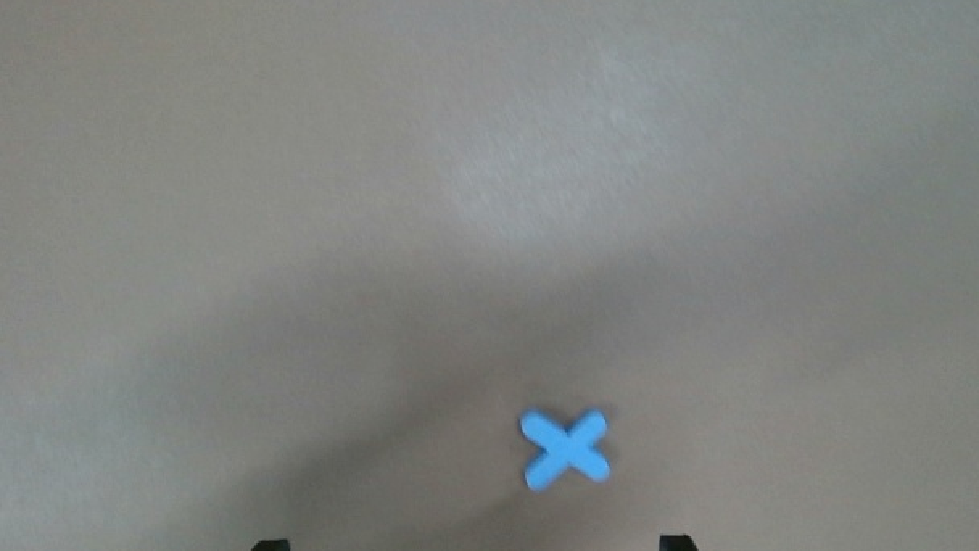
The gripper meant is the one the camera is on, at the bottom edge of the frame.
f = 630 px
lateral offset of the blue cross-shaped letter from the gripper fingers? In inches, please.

Right: 1.2 inches

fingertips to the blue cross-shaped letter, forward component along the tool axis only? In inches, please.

2.7 inches

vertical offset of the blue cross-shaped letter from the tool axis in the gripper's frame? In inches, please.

Up: 0.2 inches

